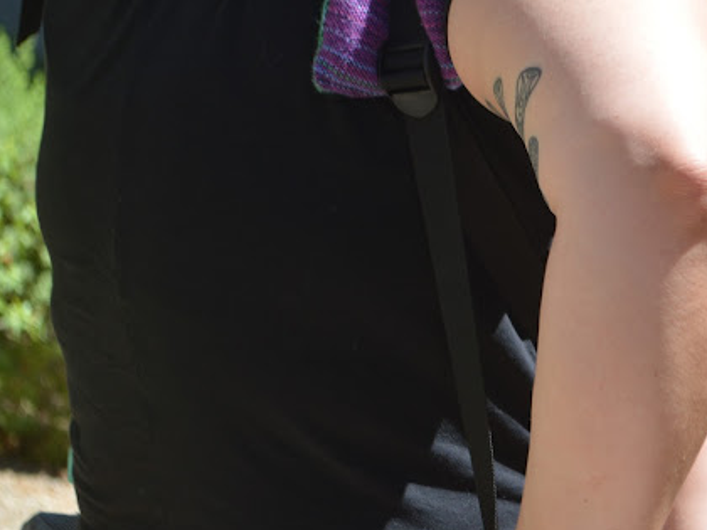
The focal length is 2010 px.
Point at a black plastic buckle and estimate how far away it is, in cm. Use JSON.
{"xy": [409, 78], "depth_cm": 106.2}
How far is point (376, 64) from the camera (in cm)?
107.3
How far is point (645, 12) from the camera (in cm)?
95.3
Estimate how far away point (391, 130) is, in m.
1.105
